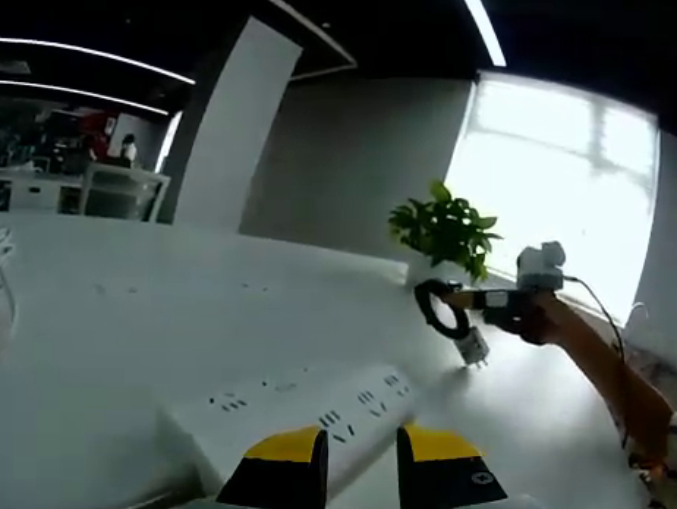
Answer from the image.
Range to the spot at x=380, y=341 in m? No need to be exact.

0.4 m.

Range to the spot at x=222, y=382 in m? No need to be exact.

0.2 m.

Range to the spot at x=120, y=131 in m? No need to be exact.

3.9 m.

Range to the spot at x=512, y=148 in m? No need to be exact.

2.2 m.

